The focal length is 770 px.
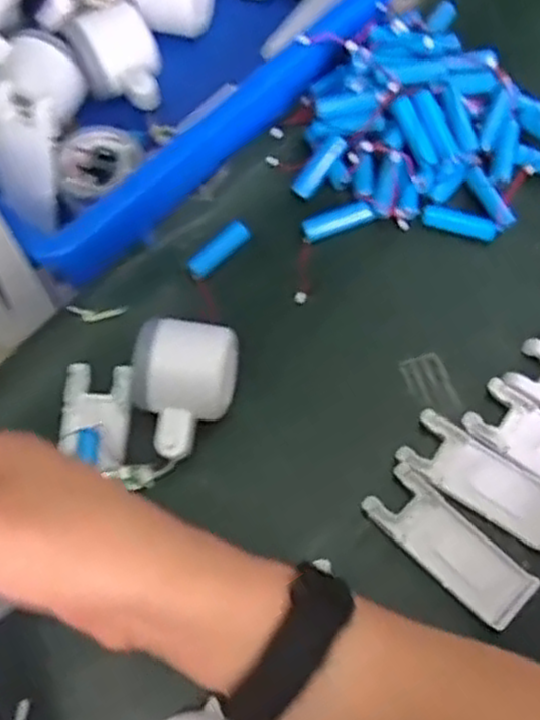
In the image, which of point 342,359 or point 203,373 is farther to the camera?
point 342,359

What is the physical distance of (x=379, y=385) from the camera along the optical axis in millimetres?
505

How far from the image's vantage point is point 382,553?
46.0 cm

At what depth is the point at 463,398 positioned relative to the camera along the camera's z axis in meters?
0.496

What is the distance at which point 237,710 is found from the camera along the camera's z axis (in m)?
0.291

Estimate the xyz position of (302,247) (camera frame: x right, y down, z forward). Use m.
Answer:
(0.023, -0.078, 0.542)

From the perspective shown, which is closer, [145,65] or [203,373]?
[203,373]

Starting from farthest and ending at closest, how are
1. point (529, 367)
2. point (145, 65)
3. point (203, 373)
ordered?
point (145, 65) → point (529, 367) → point (203, 373)

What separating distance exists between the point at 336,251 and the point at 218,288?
8.7 centimetres

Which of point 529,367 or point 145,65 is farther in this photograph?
point 145,65

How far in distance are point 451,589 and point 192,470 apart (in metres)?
0.174

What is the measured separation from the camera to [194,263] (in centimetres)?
52.9

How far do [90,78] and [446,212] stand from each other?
275mm

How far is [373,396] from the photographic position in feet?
1.651

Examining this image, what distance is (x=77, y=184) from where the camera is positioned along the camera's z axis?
19.98 inches

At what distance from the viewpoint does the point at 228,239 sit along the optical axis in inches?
20.97

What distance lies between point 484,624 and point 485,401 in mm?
140

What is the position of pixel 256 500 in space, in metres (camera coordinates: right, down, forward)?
(-0.008, 0.088, 0.479)

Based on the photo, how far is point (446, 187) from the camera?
553mm

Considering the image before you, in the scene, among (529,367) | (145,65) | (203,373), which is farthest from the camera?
(145,65)

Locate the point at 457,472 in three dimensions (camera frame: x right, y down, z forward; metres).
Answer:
(0.117, 0.070, 0.474)

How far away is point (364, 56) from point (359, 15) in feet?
0.288

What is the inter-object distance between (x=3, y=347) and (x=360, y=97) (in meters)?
0.298
